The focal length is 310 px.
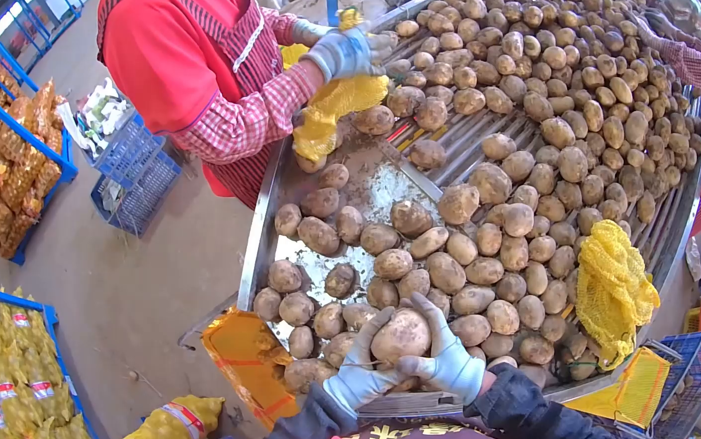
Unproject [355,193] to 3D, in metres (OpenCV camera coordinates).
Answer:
(0.010, -0.052, 0.630)

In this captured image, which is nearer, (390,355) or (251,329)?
(390,355)

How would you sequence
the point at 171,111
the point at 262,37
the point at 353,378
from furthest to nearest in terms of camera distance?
the point at 262,37 → the point at 353,378 → the point at 171,111

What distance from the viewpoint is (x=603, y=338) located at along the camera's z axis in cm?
35.9

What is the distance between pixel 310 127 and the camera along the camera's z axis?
515 mm

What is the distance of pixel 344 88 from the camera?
1.616ft

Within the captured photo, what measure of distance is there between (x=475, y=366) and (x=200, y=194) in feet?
5.247

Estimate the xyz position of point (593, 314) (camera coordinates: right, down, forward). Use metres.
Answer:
(0.419, 0.172, 0.389)

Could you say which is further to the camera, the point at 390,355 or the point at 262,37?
the point at 262,37

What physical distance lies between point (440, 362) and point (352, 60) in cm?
46.5

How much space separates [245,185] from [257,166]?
0.066 m

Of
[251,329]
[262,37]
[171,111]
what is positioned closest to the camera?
[171,111]

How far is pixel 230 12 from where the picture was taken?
35.6 cm

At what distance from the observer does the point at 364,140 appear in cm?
64.7

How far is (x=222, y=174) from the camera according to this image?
593 mm

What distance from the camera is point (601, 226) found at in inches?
16.08

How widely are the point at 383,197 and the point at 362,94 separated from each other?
0.209 metres

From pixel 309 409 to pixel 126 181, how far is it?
1.513 m

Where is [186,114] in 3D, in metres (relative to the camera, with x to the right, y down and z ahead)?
(-0.192, -0.118, 0.303)

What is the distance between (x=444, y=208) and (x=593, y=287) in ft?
1.078

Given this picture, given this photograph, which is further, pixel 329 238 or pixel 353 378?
pixel 329 238

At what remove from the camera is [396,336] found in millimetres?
344

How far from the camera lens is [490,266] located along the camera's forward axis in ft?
1.625
